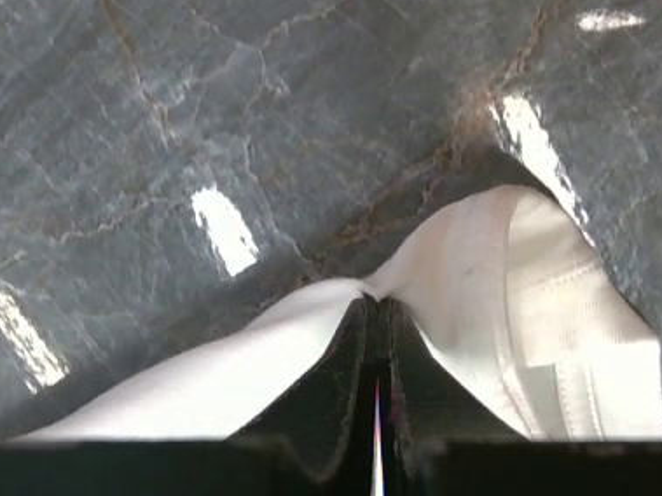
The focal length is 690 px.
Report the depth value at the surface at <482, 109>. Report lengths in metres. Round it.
Estimated at 0.18 metres.
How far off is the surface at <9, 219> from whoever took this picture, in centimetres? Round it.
About 20 centimetres.
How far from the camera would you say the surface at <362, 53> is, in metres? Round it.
Around 0.17 metres.
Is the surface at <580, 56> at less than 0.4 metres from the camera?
Yes
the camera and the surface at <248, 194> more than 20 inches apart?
No
